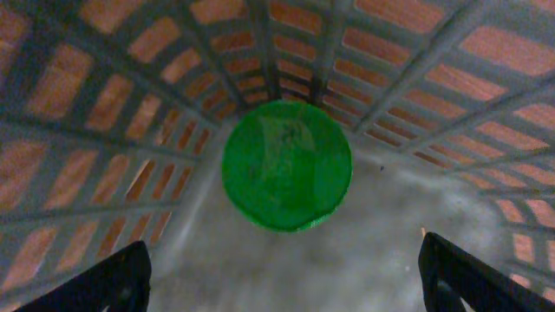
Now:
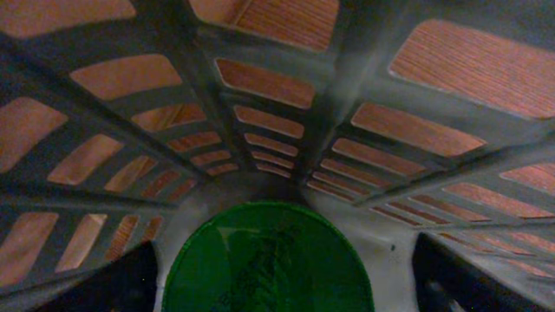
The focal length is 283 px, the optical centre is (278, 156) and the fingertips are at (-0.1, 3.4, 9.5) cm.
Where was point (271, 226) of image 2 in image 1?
[292, 116]
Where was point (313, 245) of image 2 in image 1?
[321, 126]
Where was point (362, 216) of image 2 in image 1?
[359, 141]
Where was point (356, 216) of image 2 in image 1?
[355, 141]
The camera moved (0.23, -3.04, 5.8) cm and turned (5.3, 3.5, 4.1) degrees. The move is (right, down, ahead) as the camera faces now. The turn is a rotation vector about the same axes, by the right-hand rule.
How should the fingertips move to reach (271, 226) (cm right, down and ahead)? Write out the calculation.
Match in image 1: (292, 116)
Lens distortion: small
Corrected for the turn = (292, 116) rotated by (-5.3, -3.5, -4.1) degrees = (273, 142)
Shift in y = 142 − 226 = -84 px
Pixels from centre = 142 − 156 = -14 px
Depth = (focal length × move down − pixels from centre × move ahead) ÷ shift = (283 × (-3.04) − (-14) × 5.8) ÷ (-84) = (-860.32 − (-81.2)) ÷ (-84) = -779.12 ÷ (-84) = 9.3 cm
Right of the camera = (x − centre x) × depth ÷ focal length = (271 − 278) × 9.3 ÷ 283 = -0.2 cm
Down from the camera = (y − centre y) × depth ÷ focal length = (226 − 156) × 9.3 ÷ 283 = 2.3 cm
From the fingertips = (right, down, depth) − fingertips = (-0.2, 2.3, 9.3) − (-0.1, 3.4, 9.5) = (-0.1, -1.1, -0.2) cm
Between the fingers? maybe
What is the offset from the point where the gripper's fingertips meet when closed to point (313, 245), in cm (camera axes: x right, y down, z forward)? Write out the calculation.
Match in image 1: (321, 126)
Lens distortion: small
Corrected for the turn = (321, 126) rotated by (-5.3, -3.5, -4.1) degrees = (302, 150)
Shift in y = 150 − 245 = -95 px
Pixels from centre = 150 − 156 = -6 px
Depth = (focal length × move down − pixels from centre × move ahead) ÷ shift = (283 × (-3.04) − (-6) × 5.8) ÷ (-95) = (-860.32 − (-34.8)) ÷ (-95) = -825.52 ÷ (-95) = 8.7 cm
Right of the camera = (x − centre x) × depth ÷ focal length = (313 − 278) × 8.7 ÷ 283 = 1.1 cm
Down from the camera = (y − centre y) × depth ÷ focal length = (245 − 156) × 8.7 ÷ 283 = 2.7 cm
From the fingertips = (right, down, depth) − fingertips = (1.1, 2.7, 8.7) − (-0.1, 3.4, 9.5) = (1.2, -0.7, -0.8) cm
Between the fingers? yes
